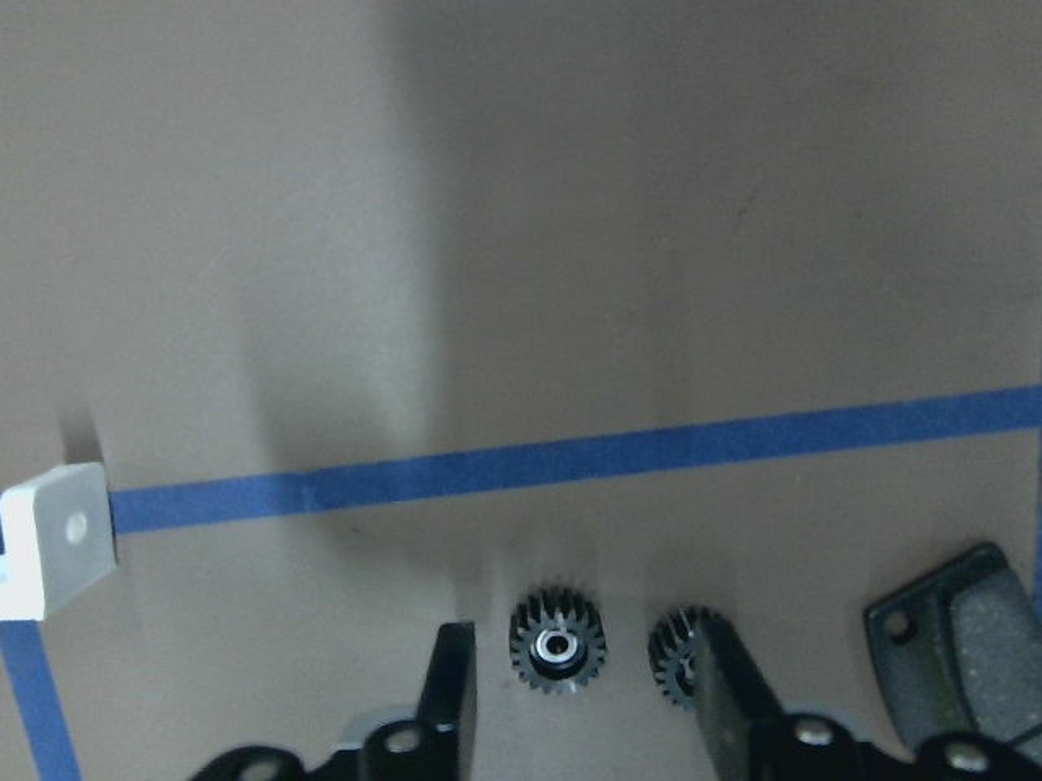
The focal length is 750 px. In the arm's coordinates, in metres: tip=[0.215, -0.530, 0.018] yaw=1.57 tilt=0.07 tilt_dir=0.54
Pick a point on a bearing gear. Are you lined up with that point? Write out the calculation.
Bearing gear: pixel (554, 646)
Where the gripper would land: (578, 639)
Error right in the image ≈ -0.006 m
Error up in the image ≈ -0.002 m
Image right, in the arm's axes = (cos(yaw), sin(yaw)) = (cos(1.57), sin(1.57)) = (0.001, 1.000)
Image up, in the arm's axes = (-sin(yaw), cos(yaw)) = (-1.000, 0.001)
Move = error right · image right + error up · image up = -0.006 · (0.001, 1.000) + (-0.002) · (-1.000, 0.001) = (0.002, -0.006) m
Goal = tip + move = (0.215, -0.530) + (0.002, -0.006) = (0.217, -0.536) m
Distance to move = √(0.002² + (-0.006)²) = 0.006 m
Lined up (within 0.02 m)? 0.006 < 0.02, so yes
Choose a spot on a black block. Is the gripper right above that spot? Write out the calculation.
Black block: pixel (953, 625)
Where the gripper would land: (578, 639)
Error right in the image ≈ 0.084 m
Error up in the image ≈ 0.001 m
Image right, in the arm's axes = (cos(yaw), sin(yaw)) = (cos(1.57), sin(1.57)) = (0.001, 1.000)
Image up, in the arm's axes = (-sin(yaw), cos(yaw)) = (-1.000, 0.001)
Move = error right · image right + error up · image up = 0.084 · (0.001, 1.000) + 0.001 · (-1.000, 0.001) = (-0.001, 0.084) m
Goal = tip + move = (0.215, -0.530) + (-0.001, 0.084) = (0.214, -0.446) m
Distance to move = √((-0.001)² + 0.084²) = 0.084 m
Lined up (within 0.02 m)? 0.084 ≥ 0.02, so no
